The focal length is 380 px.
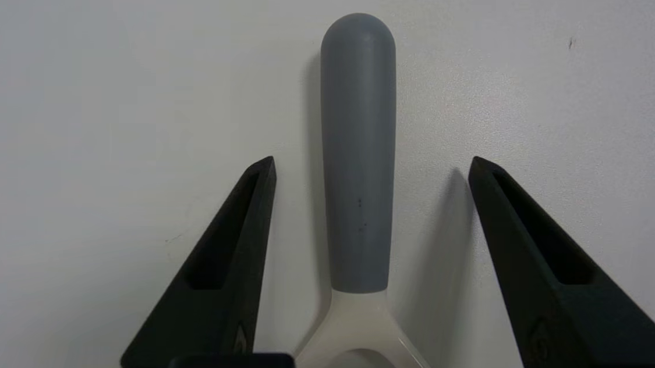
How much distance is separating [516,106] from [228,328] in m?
0.119

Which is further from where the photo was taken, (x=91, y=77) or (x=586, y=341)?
(x=91, y=77)

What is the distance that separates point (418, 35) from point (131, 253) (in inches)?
4.97

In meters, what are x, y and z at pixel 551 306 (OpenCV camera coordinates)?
(0.046, 0.025, 0.074)

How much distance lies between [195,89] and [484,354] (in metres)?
0.136

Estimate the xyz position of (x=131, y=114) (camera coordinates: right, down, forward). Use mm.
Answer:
(-68, -24, 135)

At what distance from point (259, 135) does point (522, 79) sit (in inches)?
3.80

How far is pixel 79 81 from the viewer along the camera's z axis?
0.446 feet

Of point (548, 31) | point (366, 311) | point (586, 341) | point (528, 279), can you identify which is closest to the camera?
point (586, 341)

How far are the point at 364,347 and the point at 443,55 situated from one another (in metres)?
0.103

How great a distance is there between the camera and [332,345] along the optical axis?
11.5 cm

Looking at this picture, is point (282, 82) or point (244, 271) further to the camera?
point (282, 82)

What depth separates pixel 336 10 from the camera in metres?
0.136

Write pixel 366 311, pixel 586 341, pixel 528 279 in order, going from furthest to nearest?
pixel 366 311, pixel 528 279, pixel 586 341

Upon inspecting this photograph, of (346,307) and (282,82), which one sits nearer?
(346,307)

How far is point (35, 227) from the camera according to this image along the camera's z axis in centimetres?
13.2

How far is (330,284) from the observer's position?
0.128 meters

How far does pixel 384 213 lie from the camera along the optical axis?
4.43 inches

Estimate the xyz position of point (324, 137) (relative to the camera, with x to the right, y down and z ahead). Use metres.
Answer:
(-0.001, -0.014, 0.117)

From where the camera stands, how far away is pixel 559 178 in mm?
129

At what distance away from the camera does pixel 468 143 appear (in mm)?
131

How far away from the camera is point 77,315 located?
0.129 metres

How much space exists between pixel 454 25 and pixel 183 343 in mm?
131
